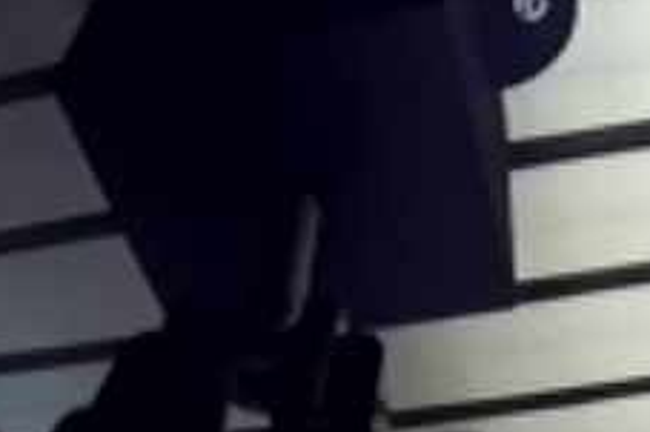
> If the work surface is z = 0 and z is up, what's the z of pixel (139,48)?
6.3 centimetres
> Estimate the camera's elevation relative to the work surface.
23.2 centimetres
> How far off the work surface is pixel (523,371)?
0.0 centimetres
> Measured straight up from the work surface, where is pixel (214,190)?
7.0 centimetres
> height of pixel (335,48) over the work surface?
6.9 centimetres
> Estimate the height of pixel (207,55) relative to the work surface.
6.8 centimetres
